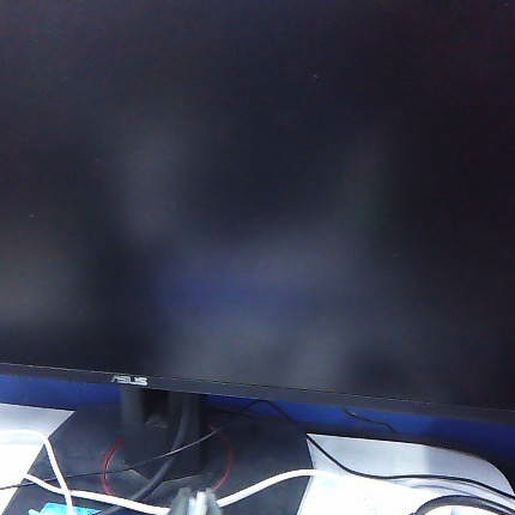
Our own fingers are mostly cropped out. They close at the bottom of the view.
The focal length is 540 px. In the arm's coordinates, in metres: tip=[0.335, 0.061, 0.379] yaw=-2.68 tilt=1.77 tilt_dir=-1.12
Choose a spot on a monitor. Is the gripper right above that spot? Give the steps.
Monitor: at (240, 192)
Going straight down, the gripper lands: below the picture
Error right in the picture ≈ 0.000 m
Error up in the picture ≈ 0.267 m
Picture right, in the arm's axes = (cos(yaw), sin(yaw)) = (cos(-2.68), sin(-2.68)) = (-0.895, -0.445)
Picture up, in the arm's axes = (-sin(yaw), cos(yaw)) = (0.445, -0.895)
Move = error right * picture right + error up * picture up = 0.000 * (-0.895, -0.445) + 0.267 * (0.445, -0.895) = (0.119, -0.239) m
Goal = tip + move = (0.335, 0.061) + (0.119, -0.239) = (0.454, -0.178) m
Length of the move = sqrt(0.119^2 + (-0.239)^2) = 0.267 m
Lined up (within 0.02 m)? 0.267 >= 0.02, so no
